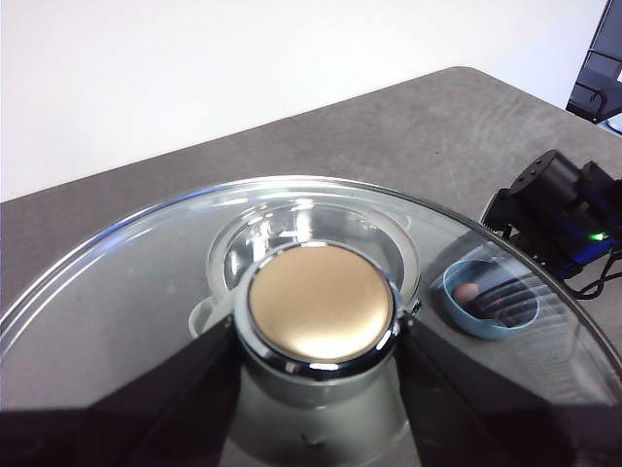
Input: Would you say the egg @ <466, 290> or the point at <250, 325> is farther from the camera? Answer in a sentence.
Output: Ranking the egg @ <466, 290> and the point at <250, 325> by depth, the farther comes out as the egg @ <466, 290>.
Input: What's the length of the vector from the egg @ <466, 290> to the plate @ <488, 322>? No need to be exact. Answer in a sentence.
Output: The actual distance between the egg @ <466, 290> and the plate @ <488, 322> is close to 5 cm.
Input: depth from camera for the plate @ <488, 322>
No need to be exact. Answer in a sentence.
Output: Along the camera's viewing axis, the plate @ <488, 322> is 53 cm out.
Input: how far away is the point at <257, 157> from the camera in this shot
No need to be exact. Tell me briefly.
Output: The point at <257, 157> is at a depth of 87 cm.
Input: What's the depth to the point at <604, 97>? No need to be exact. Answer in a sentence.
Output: Relative to the camera, the point at <604, 97> sits at a depth of 173 cm.
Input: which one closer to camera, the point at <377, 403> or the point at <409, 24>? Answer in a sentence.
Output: Checking the point at <377, 403> against the point at <409, 24>, the one with less depth is the point at <377, 403>.
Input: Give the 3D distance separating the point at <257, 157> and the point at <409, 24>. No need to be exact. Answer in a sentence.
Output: The segment joining the point at <257, 157> and the point at <409, 24> has a length of 48 cm.
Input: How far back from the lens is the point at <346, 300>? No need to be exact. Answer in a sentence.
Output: The distance between the lens and the point at <346, 300> is 11 cm.
